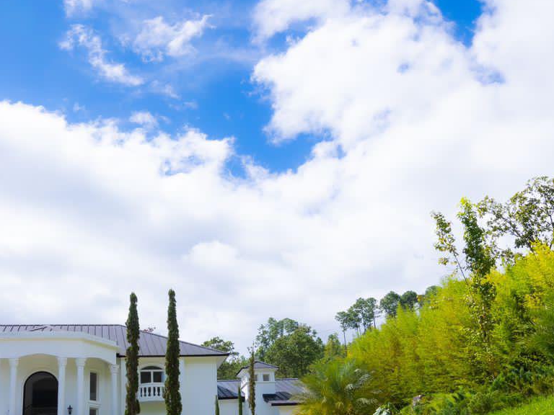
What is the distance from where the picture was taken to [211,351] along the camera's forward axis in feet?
118

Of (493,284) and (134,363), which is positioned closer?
(493,284)

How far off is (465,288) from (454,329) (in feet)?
4.28

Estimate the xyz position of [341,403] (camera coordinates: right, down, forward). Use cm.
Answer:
(266, 821, 2370)

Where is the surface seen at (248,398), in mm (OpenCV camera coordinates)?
(-1876, 12422, 36438)

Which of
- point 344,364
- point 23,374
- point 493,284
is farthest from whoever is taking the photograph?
point 23,374

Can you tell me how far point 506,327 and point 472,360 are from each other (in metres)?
1.73

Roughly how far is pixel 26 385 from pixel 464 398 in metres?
30.1

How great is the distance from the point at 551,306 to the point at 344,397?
11.2m

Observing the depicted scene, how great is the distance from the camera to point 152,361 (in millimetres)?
34605

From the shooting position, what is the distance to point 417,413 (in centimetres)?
1212

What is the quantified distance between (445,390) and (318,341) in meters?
50.3

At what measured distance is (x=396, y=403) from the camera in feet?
76.6

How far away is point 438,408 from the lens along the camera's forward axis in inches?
455

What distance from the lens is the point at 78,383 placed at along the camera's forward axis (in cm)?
2941

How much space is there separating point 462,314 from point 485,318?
2479 mm

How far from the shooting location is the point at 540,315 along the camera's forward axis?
15005 millimetres

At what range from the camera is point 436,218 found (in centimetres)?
1751

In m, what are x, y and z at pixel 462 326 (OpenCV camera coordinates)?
(5.50, 3.63, 17.65)

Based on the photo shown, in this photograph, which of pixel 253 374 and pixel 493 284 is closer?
pixel 493 284

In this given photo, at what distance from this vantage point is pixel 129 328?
28.8m

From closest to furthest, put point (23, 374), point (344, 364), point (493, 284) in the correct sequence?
point (493, 284), point (344, 364), point (23, 374)
